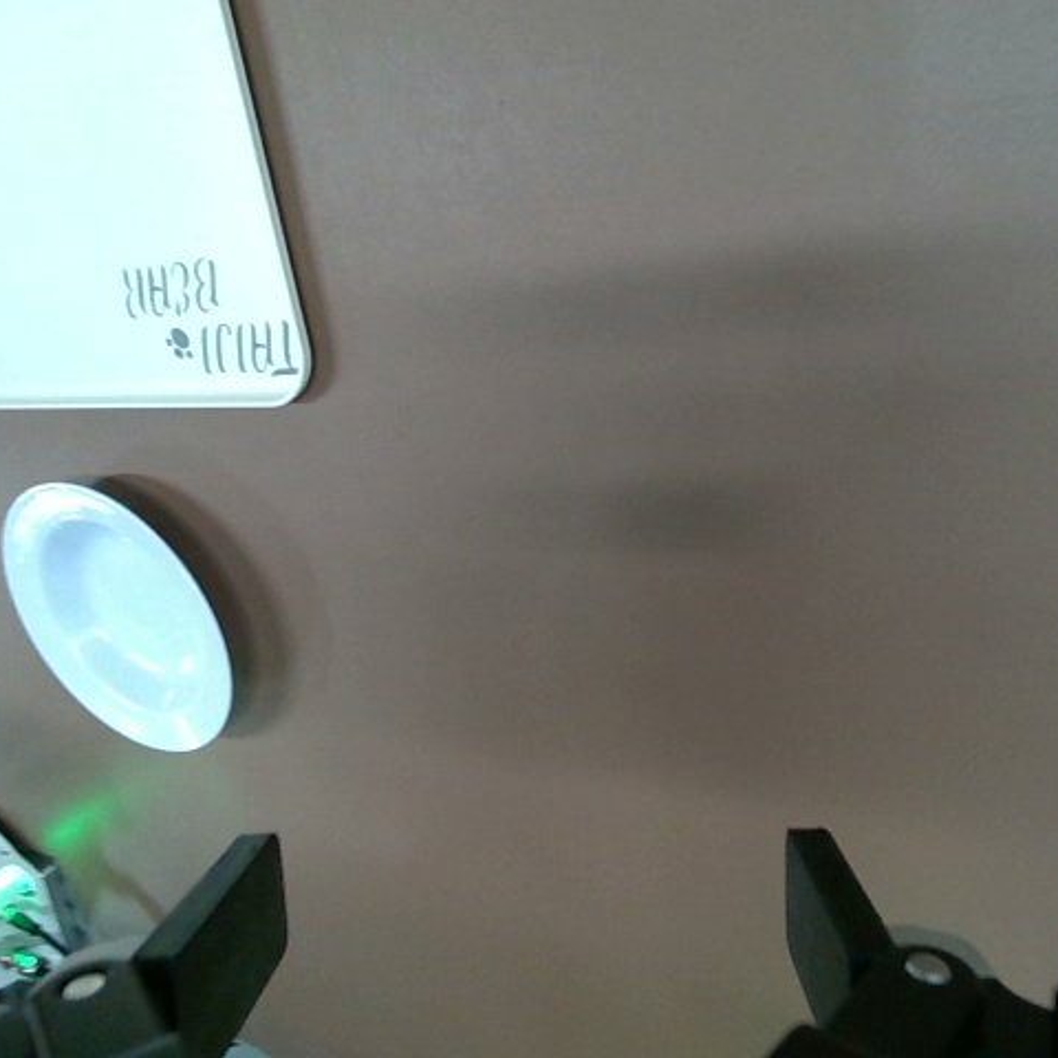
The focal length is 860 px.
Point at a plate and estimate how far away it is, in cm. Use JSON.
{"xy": [113, 618], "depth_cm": 65.4}
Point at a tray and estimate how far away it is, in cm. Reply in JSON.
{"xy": [95, 197], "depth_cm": 50.2}
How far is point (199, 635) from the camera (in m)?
0.591
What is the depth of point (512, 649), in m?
0.509
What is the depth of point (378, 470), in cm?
49.8
